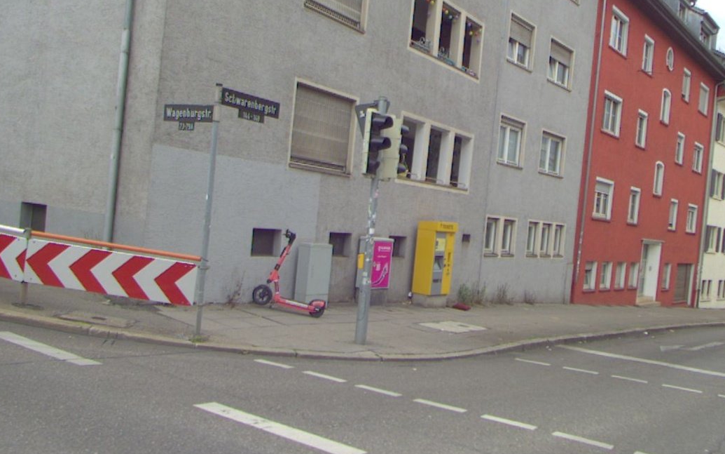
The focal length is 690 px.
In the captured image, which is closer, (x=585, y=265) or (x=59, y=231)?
(x=59, y=231)

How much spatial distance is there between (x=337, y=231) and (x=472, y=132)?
5.62 meters

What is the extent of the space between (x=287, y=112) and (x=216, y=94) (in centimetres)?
158

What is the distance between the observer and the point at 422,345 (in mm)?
10421

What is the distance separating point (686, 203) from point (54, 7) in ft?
101

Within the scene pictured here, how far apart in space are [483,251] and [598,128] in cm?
847

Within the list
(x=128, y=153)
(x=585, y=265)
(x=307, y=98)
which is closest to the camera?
(x=128, y=153)

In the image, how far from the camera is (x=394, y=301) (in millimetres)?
14870

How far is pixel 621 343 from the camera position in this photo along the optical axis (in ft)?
50.7

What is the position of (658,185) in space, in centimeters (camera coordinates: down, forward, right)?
(-177, 3023, 1318)

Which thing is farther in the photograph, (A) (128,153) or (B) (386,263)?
(B) (386,263)

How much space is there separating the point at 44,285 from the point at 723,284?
40960 millimetres

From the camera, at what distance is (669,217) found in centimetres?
3145

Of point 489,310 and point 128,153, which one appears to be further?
point 489,310

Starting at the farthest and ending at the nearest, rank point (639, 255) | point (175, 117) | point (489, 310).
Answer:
point (639, 255), point (489, 310), point (175, 117)

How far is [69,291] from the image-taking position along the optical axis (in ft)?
27.4

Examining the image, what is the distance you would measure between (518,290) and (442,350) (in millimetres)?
10584

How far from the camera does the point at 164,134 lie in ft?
31.7

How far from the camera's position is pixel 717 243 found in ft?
127

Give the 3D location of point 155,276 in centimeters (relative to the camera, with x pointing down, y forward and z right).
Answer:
(57, 834, -246)

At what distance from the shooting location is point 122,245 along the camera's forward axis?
9905 millimetres

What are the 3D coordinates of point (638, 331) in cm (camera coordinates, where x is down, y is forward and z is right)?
(264, 1792, 727)

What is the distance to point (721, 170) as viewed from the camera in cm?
3816
